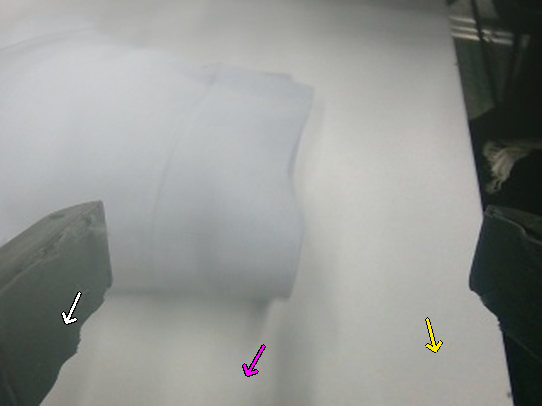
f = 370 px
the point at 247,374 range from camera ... 168mm
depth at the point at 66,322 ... 73mm
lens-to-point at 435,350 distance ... 178mm
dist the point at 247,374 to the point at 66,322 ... 114mm
